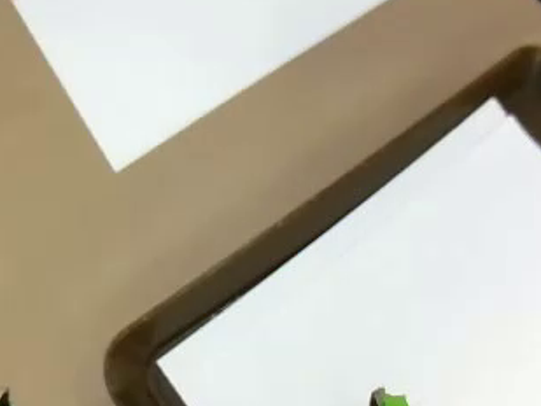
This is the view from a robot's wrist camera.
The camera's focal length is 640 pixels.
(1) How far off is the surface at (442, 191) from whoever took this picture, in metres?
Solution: 0.408
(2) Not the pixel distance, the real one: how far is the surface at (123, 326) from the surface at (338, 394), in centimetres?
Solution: 15.1
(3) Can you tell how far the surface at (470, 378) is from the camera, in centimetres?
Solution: 36.9
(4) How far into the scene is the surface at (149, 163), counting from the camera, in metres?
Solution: 0.451
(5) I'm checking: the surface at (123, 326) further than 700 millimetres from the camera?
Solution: no
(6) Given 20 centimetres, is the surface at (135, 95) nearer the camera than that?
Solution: no
